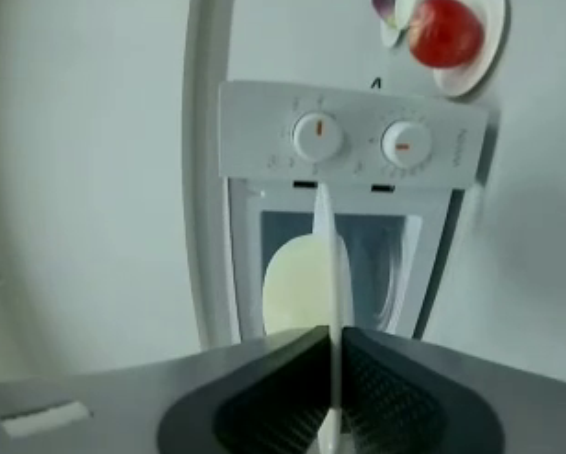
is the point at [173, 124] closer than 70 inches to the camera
Yes

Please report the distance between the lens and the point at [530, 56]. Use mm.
145 millimeters

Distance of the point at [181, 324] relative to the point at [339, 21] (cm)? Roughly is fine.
183 centimeters

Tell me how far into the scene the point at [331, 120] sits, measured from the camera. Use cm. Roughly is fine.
20 centimeters

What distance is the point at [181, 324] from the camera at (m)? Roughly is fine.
1.62 meters

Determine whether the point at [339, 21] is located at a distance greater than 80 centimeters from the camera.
Yes

